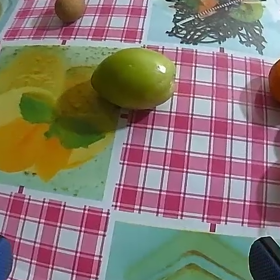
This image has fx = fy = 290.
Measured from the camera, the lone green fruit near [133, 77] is 6 in away.
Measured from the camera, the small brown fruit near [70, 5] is 8 in away.
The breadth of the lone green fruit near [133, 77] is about 2 in.
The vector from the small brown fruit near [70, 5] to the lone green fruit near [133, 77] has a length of 4 in.
